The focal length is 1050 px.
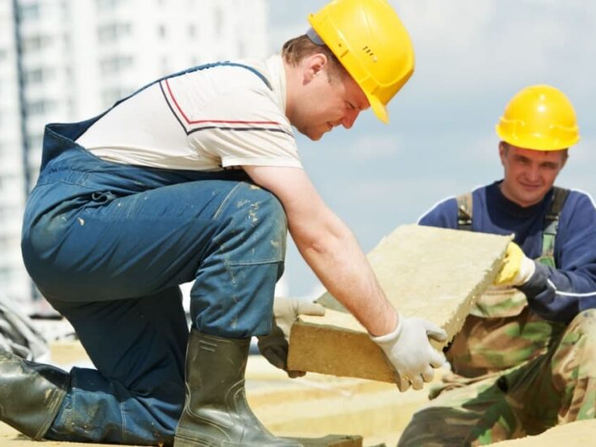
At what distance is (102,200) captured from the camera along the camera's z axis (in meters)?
3.16

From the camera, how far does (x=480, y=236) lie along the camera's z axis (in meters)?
4.14

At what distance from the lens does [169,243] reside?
3.03 metres

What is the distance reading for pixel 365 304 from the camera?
308 centimetres

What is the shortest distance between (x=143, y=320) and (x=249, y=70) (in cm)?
89

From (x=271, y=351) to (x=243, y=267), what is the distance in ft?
2.15

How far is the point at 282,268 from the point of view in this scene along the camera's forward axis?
310 centimetres

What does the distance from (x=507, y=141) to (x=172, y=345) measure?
2161 millimetres

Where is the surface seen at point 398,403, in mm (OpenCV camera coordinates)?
(628, 1123, 6528)

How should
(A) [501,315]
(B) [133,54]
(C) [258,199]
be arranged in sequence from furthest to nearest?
(B) [133,54] → (A) [501,315] → (C) [258,199]

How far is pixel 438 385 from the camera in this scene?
16.3 ft

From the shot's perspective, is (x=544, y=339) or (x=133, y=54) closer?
(x=544, y=339)

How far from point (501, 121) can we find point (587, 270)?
38.6 inches

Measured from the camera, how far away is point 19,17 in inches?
2168

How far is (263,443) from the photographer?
10.0 ft

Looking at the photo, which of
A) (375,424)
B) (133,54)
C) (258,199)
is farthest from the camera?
(133,54)

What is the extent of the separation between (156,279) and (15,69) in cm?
5414

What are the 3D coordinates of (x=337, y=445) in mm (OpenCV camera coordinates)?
(129, 716, 3369)

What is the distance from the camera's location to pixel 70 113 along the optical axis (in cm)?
5218

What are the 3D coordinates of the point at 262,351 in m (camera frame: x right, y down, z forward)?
(-0.12, 0.43, 3.54)

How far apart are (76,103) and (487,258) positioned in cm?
4967

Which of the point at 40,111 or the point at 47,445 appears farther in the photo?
the point at 40,111
